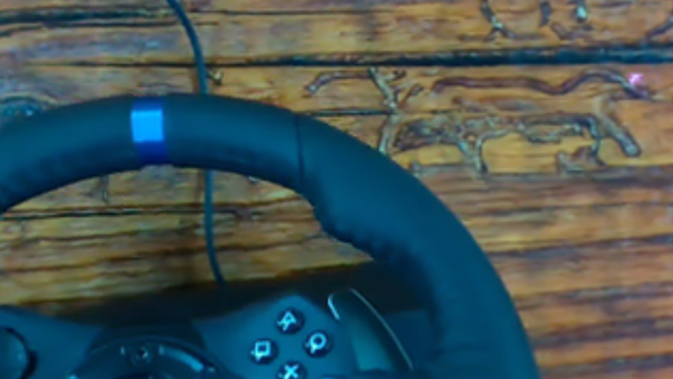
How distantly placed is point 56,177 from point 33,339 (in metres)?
0.07

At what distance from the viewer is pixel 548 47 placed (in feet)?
1.57

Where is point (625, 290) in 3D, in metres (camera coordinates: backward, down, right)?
(-0.516, 0.054, 0.153)

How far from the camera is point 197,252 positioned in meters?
0.49

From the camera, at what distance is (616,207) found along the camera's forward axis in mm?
504

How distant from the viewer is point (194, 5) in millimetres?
458

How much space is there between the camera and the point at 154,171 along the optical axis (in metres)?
0.48

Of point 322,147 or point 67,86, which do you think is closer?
point 322,147

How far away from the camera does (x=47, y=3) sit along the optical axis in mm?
452

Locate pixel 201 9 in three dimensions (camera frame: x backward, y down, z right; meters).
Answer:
(-0.459, -0.086, -0.065)

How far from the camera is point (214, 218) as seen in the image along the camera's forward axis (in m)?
0.49

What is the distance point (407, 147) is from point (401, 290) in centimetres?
8.6

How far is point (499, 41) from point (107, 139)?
20.2 centimetres

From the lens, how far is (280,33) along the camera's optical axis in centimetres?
46.5

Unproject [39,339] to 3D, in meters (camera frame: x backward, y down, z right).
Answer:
(-0.353, 0.056, -0.110)

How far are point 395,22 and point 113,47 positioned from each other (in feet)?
0.45

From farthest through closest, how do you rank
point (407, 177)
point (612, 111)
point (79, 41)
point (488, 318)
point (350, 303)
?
point (612, 111) → point (79, 41) → point (350, 303) → point (407, 177) → point (488, 318)

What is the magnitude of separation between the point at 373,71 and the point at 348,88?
15 mm

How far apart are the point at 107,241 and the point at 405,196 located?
19.0cm

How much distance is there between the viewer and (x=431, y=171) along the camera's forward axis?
1.606 ft

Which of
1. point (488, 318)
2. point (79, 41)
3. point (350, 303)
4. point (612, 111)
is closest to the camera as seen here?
point (488, 318)

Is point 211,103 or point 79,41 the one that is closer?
point 211,103
